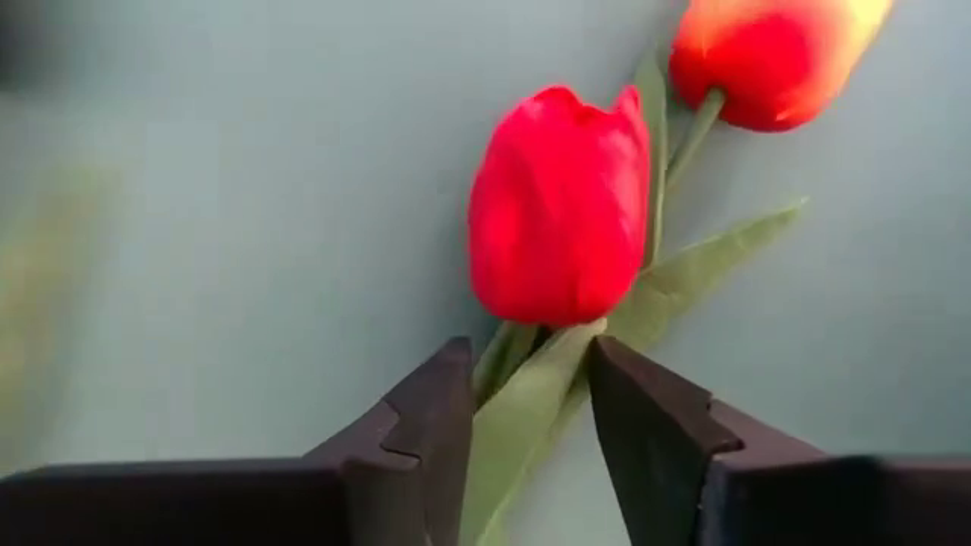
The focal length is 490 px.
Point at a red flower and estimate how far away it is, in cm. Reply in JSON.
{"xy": [557, 205], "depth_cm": 8.4}
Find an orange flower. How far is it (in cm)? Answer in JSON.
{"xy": [774, 50], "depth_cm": 9.1}
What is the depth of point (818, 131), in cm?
11.5
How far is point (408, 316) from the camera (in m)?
0.11
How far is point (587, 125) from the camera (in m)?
0.08
